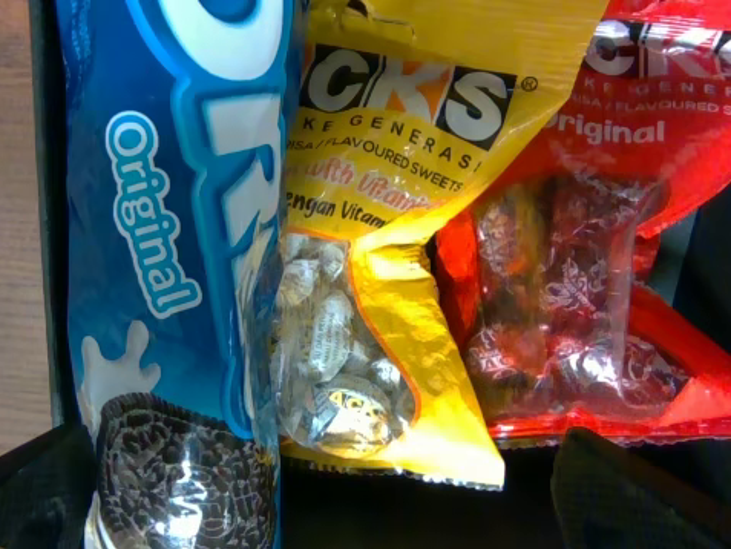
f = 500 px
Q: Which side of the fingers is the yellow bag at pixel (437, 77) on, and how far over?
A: Roughly 3 cm right for the yellow bag at pixel (437, 77).
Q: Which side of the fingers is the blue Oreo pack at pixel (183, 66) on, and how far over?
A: Roughly 2 cm left for the blue Oreo pack at pixel (183, 66).
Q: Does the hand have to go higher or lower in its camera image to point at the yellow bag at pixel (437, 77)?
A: Up.
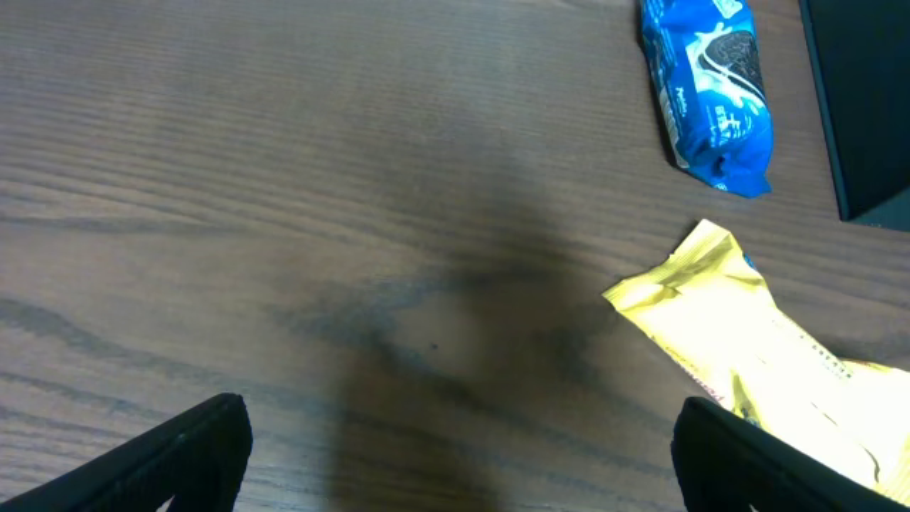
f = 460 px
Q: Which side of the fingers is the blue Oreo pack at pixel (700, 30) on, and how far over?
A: Roughly 12 cm right for the blue Oreo pack at pixel (700, 30).
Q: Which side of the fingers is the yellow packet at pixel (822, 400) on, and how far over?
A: Roughly 13 cm right for the yellow packet at pixel (822, 400).
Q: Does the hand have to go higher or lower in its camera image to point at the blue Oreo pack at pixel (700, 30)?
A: Up.
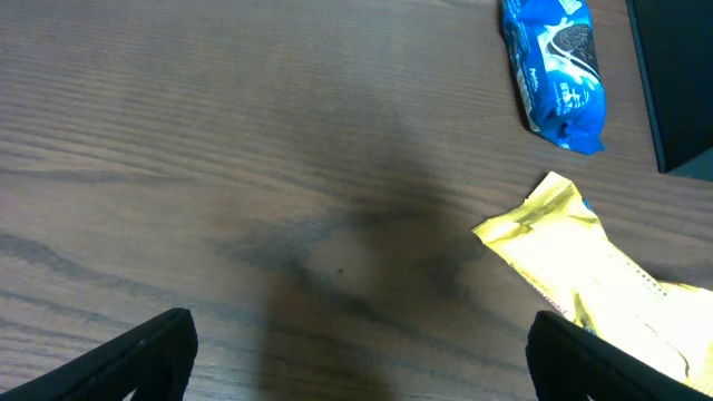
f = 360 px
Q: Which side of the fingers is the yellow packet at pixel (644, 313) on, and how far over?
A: Roughly 13 cm right for the yellow packet at pixel (644, 313).
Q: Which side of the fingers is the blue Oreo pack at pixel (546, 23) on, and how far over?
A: Roughly 12 cm right for the blue Oreo pack at pixel (546, 23).
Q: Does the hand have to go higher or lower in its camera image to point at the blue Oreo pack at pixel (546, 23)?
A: Up.
